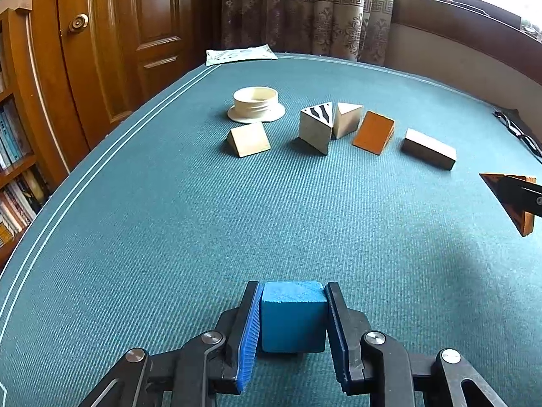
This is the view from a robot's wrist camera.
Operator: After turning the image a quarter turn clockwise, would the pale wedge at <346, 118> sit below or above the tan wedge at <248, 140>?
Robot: below
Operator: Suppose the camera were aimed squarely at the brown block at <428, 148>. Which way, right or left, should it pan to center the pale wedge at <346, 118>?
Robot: left
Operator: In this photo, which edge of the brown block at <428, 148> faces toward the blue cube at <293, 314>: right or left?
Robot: left
